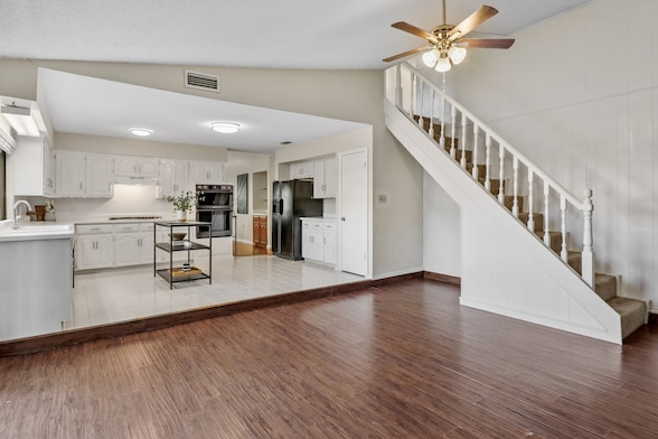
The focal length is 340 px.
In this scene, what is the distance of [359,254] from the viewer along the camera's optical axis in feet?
18.5

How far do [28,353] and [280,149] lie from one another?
5717 mm

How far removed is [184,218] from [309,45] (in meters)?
4.02

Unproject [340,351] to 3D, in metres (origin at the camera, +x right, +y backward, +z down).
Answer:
(0.10, -3.03, 1.16)

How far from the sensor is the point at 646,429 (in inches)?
78.5

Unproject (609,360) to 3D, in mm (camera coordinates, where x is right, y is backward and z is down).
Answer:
(2292, -2877, 1147)

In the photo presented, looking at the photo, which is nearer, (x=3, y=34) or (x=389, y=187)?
(x=3, y=34)

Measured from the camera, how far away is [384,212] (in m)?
5.56

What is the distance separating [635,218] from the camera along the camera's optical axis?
3.86 m

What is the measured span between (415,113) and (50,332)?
18.3ft

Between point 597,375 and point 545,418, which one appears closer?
point 545,418

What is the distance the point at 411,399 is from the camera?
227cm

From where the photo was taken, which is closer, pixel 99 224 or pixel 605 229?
pixel 605 229

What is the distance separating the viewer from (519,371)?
268 cm

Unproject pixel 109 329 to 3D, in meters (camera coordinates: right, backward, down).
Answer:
(-2.15, -3.28, 1.07)

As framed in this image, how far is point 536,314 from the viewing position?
3766 mm

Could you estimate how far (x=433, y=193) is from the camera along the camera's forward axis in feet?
19.5

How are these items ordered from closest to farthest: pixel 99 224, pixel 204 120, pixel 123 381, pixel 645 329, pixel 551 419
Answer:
pixel 551 419, pixel 123 381, pixel 645 329, pixel 204 120, pixel 99 224

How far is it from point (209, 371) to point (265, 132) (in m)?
4.22

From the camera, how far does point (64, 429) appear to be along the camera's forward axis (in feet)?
6.32

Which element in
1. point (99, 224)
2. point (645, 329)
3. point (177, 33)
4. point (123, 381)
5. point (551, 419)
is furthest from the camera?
point (99, 224)

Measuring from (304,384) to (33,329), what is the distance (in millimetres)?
2503

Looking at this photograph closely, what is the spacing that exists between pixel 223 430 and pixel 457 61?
3.30 m
